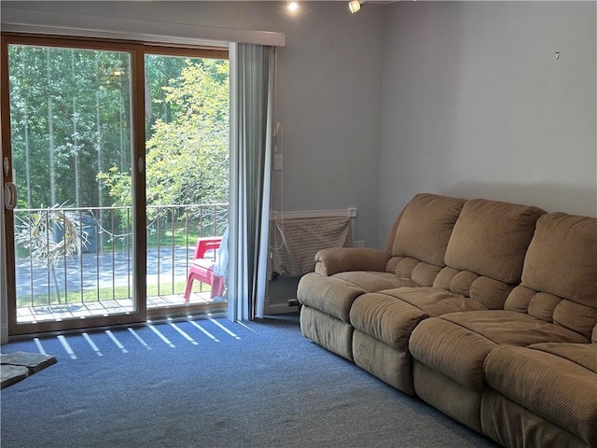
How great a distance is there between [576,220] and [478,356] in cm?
96

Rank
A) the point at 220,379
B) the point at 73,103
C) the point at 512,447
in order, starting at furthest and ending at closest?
the point at 73,103 → the point at 220,379 → the point at 512,447

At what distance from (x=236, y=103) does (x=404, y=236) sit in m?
1.51

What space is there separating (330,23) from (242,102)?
3.23ft

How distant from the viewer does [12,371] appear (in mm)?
3705

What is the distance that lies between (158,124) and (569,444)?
341cm

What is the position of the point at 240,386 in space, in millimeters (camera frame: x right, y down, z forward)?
(-318, 888, 3611)

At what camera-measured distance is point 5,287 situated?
13.9 ft

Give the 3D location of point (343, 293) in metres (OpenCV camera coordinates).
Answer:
(0.27, 0.41, 3.92)

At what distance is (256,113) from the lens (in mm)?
4793

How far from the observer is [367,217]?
5430mm

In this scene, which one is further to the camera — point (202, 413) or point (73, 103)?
point (73, 103)

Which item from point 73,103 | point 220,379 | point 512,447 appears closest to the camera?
point 512,447

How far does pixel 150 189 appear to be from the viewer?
486cm

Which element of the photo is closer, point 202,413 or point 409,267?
point 202,413

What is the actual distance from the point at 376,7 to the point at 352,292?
2.50 metres

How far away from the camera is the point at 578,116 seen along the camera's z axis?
3652 mm

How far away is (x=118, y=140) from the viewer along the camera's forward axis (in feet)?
15.0

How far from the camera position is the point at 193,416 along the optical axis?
3.22 metres

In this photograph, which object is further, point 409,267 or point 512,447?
point 409,267

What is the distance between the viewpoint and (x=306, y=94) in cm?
505

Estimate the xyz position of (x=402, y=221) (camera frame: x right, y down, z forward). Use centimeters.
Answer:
(71, -2, 453)

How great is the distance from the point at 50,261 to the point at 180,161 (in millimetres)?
1154
